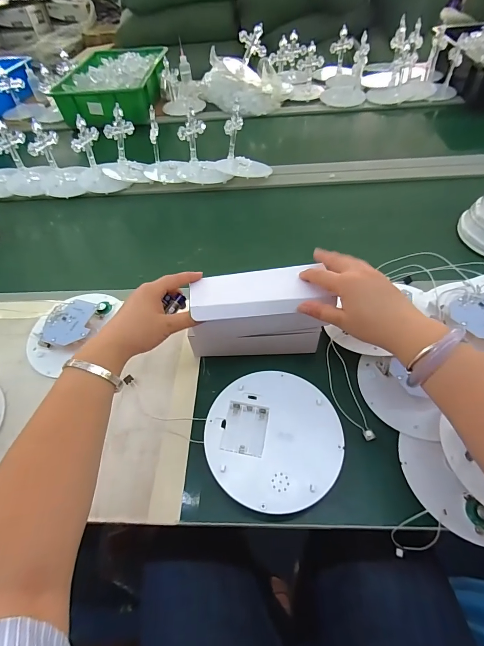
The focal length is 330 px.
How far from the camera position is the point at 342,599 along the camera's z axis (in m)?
0.419

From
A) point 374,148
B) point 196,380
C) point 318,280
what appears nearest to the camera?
point 318,280

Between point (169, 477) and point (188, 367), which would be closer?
point (169, 477)

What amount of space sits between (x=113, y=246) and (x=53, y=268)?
0.126m

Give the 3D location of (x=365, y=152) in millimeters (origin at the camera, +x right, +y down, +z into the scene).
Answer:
(385, -534, 1024)

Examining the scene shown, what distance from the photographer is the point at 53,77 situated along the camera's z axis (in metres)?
0.957

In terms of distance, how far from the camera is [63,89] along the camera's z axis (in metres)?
0.879

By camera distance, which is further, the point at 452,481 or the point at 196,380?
the point at 196,380

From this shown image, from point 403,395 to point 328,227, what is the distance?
1.448 ft

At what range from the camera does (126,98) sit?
86.6 centimetres

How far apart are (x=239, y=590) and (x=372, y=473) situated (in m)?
0.279

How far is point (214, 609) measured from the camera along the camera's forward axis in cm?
44.4

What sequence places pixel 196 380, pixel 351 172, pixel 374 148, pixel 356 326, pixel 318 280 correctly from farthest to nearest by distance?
pixel 374 148 > pixel 351 172 > pixel 196 380 > pixel 318 280 > pixel 356 326

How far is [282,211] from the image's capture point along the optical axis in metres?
0.756

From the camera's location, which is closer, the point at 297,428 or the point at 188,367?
the point at 297,428

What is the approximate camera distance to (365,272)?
34.4cm

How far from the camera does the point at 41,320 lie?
50.3 cm

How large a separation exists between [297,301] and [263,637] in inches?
18.07

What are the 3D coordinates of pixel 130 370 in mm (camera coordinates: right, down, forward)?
(-156, 66, 458)

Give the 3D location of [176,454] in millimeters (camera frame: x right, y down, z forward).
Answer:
(-78, 157, 391)

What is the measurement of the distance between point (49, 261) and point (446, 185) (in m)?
0.770

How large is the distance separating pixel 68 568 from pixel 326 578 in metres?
0.380

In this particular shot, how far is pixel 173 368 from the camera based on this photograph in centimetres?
45.6
